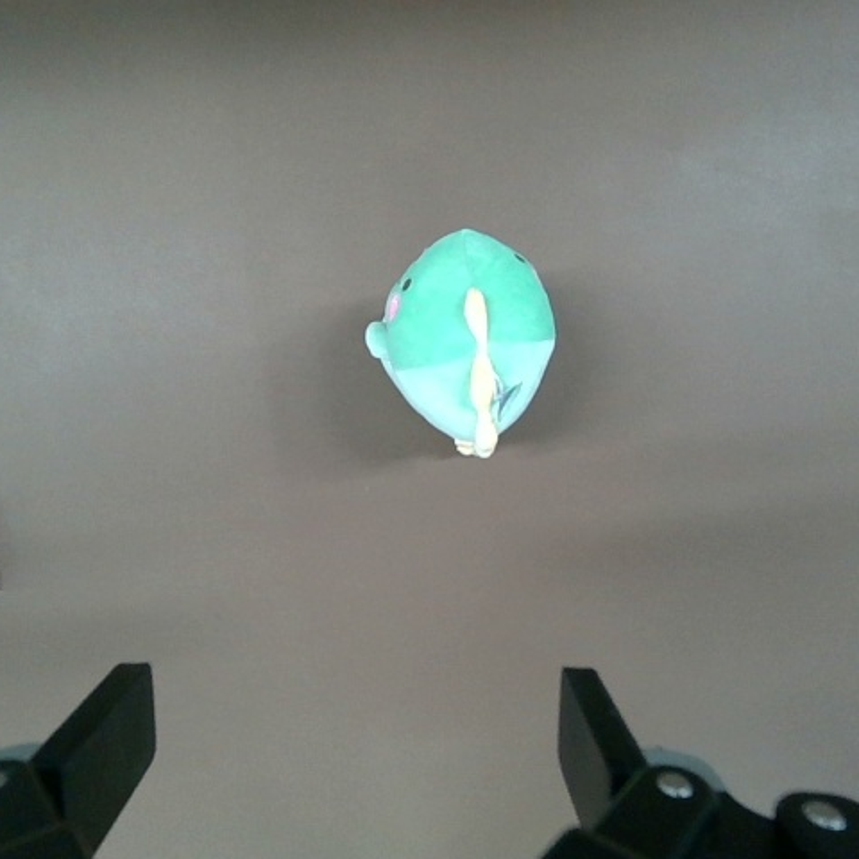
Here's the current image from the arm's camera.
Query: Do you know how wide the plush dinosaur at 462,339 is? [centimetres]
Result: 10.6cm
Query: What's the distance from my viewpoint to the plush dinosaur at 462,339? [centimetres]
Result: 39.3cm
